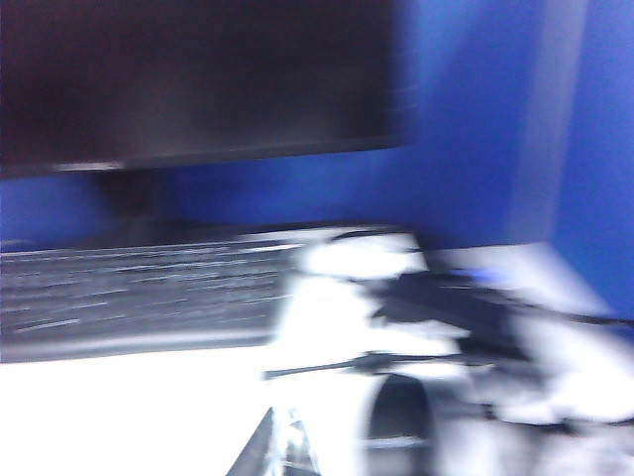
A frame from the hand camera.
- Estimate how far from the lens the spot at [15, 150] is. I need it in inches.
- 17.4 inches.
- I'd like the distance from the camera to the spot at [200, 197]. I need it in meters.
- 0.634 meters.
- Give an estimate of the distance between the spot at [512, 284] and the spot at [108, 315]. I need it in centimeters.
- 46.7 centimeters.
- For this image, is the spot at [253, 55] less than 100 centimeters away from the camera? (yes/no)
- Yes.
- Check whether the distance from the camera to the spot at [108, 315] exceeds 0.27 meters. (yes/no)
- Yes.
